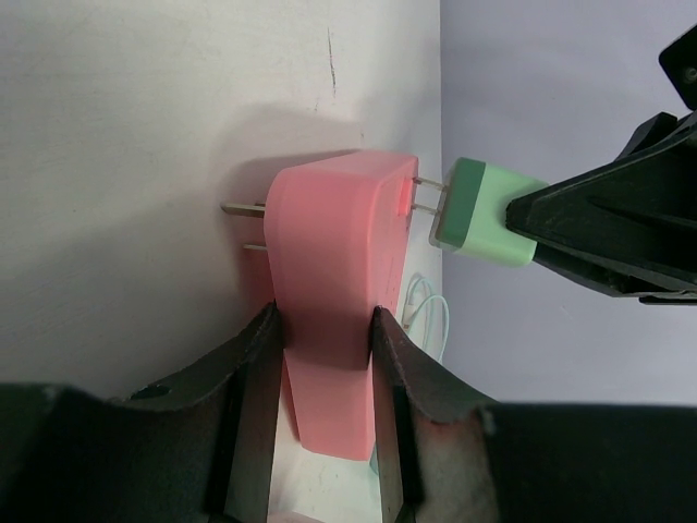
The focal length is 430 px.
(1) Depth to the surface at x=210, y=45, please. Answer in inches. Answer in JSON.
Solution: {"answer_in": 4.9}
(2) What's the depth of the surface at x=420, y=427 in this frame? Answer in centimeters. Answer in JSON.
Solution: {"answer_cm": 5.0}
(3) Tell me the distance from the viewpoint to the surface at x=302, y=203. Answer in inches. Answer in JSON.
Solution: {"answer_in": 4.5}
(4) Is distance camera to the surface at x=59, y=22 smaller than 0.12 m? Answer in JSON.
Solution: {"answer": true}
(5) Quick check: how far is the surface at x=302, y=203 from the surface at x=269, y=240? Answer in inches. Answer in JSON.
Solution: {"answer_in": 0.6}
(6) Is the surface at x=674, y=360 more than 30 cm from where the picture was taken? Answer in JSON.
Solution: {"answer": true}
